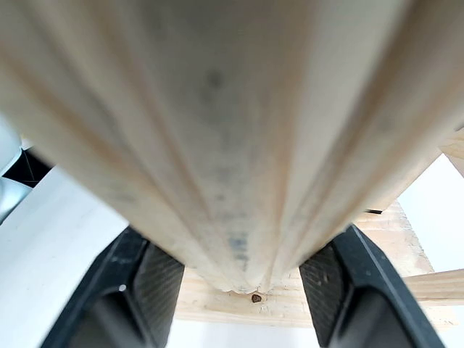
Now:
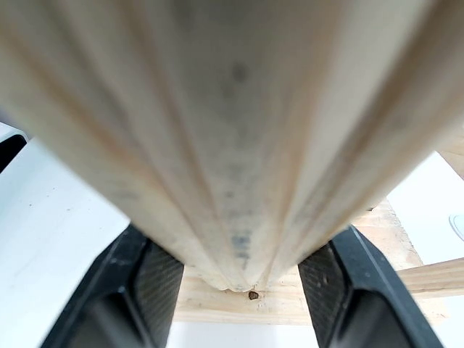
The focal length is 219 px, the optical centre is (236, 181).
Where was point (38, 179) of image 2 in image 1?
hidden
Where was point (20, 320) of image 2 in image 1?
[80, 256]
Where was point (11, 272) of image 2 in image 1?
[77, 221]
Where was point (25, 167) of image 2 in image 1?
hidden
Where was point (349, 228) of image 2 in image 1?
on the gripper
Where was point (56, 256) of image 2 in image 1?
[111, 213]
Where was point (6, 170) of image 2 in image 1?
hidden
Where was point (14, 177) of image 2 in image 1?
hidden
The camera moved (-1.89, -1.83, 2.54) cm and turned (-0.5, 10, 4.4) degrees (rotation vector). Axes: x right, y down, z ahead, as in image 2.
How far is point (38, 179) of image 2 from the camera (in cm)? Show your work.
In image 1: hidden, so can't triangulate
Depth ~ 22.5 cm
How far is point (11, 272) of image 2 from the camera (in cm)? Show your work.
In image 1: (77, 221)
Lens distortion: small
Without the rotation = (77, 221) rotated by (0.5, -10, -4.4) degrees = (14, 241)
Disparity in y = 241 - 272 = -31 px
Pixels from centre = 241 - 181 = 60 px
Depth = (focal length * move down - pixels from centre * move ahead) / disparity = (219 * (-1.83) - 60 * 2.54) / (-31) = (-400.77 - 152.4) / (-31) = -553.17 / (-31) = 17.8 cm
